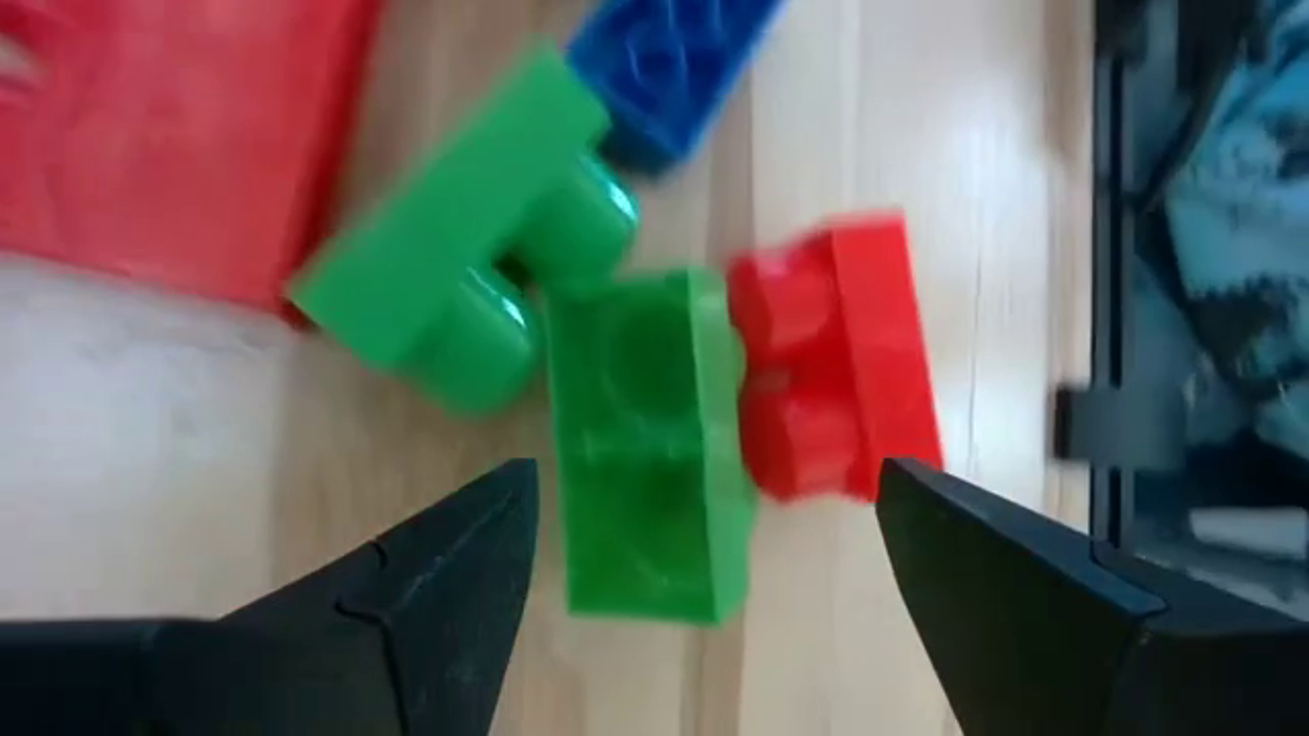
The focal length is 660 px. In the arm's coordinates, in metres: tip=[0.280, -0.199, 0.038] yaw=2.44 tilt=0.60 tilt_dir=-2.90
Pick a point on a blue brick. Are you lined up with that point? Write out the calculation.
Blue brick: at (661, 52)
Spot straight below the gripper: (704, 487)
Offset right in the image ≈ -0.002 m
Offset up in the image ≈ 0.092 m
Image right, in the arm's axes = (cos(yaw), sin(yaw)) = (cos(2.44), sin(2.44)) = (-0.764, 0.645)
Image up, in the arm's axes = (-sin(yaw), cos(yaw)) = (-0.645, -0.764)
Move = offset right * image right + offset up * image up = -0.002 * (-0.764, 0.645) + 0.092 * (-0.645, -0.764) = (-0.058, -0.072) m
Goal = tip + move = (0.280, -0.199) + (-0.058, -0.072) = (0.222, -0.271) m
Distance to move = sqrt((-0.058)^2 + (-0.072)^2) = 0.092 m
Lined up (within 0.02 m)? 0.092 >= 0.02, so no
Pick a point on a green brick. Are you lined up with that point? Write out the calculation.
Green brick: at (657, 489)
Spot straight below the gripper: (704, 487)
Offset right in the image ≈ -0.006 m
Offset up in the image ≈ 0.000 m
Image right, in the arm's axes = (cos(yaw), sin(yaw)) = (cos(2.44), sin(2.44)) = (-0.764, 0.645)
Image up, in the arm's axes = (-sin(yaw), cos(yaw)) = (-0.645, -0.764)
Move = offset right * image right + offset up * image up = -0.006 * (-0.764, 0.645) + 0.000 * (-0.645, -0.764) = (0.005, -0.004) m
Goal = tip + move = (0.280, -0.199) + (0.005, -0.004) = (0.285, -0.203) m
Distance to move = sqrt(0.005^2 + (-0.004)^2) = 0.006 m
Lined up (within 0.02 m)? 0.006 < 0.02, so yes
